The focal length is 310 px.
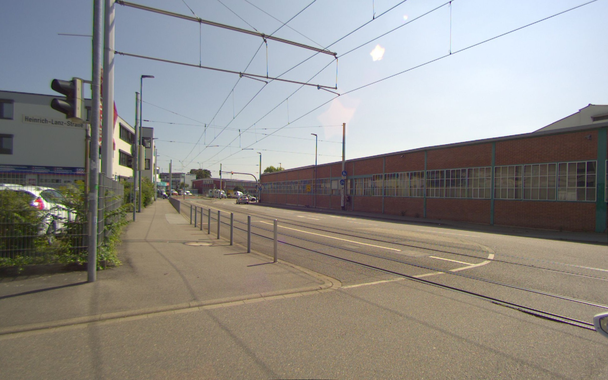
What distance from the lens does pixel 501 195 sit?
19.2 m

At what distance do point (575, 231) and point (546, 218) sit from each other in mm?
2194

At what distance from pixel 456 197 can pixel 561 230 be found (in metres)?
6.42

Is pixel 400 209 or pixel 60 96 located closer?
pixel 60 96

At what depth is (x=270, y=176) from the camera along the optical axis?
58.4 meters

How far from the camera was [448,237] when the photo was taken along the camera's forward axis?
11.3m

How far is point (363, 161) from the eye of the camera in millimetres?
31397

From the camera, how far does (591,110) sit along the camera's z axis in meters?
28.1

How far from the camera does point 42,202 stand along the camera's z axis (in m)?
7.56

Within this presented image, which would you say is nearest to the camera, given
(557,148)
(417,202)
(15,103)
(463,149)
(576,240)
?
(576,240)

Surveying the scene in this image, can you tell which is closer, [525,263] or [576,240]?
[525,263]

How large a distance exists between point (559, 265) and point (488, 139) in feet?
49.0

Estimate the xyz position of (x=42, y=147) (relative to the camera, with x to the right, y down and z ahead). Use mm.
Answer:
(-28006, -4585, 33049)

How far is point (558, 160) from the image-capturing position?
54.9 ft

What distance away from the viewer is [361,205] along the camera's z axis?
103 ft

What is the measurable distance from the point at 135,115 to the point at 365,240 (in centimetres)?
2370

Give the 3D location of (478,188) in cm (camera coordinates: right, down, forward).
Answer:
(1142, -25, 2066)

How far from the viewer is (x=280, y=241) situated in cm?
971

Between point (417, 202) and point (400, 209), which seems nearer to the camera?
point (417, 202)

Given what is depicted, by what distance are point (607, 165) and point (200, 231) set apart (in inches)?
749

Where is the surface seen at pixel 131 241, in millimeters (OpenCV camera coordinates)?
(-4593, 1236, 8203)

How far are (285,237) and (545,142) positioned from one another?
15.9 metres

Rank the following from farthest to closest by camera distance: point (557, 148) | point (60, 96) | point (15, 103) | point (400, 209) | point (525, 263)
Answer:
point (15, 103) > point (400, 209) > point (557, 148) > point (525, 263) > point (60, 96)
